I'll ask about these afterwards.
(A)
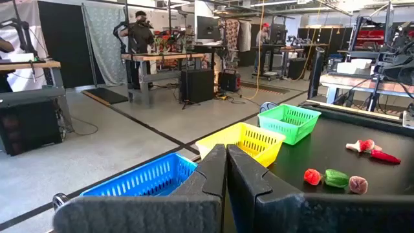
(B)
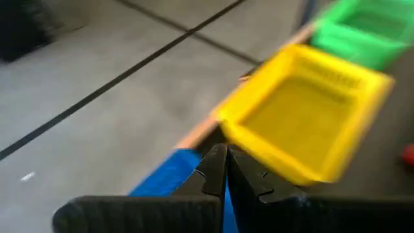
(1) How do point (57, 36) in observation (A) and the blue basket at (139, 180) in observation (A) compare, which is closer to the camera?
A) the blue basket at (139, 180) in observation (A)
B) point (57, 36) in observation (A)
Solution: A
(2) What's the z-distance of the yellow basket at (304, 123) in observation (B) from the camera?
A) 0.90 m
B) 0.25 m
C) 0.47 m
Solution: B
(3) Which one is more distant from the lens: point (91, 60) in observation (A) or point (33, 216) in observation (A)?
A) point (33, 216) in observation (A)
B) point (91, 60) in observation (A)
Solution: B
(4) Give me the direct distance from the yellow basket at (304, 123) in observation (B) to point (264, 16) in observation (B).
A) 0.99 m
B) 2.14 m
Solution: B
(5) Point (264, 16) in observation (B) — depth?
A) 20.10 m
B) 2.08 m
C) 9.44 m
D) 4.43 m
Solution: B
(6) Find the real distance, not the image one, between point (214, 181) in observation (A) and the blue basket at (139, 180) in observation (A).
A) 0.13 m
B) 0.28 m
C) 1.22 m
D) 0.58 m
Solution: B
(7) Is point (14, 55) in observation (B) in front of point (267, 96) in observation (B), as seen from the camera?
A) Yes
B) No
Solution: B
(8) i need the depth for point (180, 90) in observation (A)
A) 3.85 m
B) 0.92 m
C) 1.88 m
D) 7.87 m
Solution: A
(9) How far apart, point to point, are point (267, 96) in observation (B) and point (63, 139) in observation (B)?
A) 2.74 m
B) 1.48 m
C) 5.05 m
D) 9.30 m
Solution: B
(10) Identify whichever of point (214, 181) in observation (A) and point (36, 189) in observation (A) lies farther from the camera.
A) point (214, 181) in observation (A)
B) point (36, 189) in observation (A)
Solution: B
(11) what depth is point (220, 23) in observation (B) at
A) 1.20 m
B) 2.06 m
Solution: B
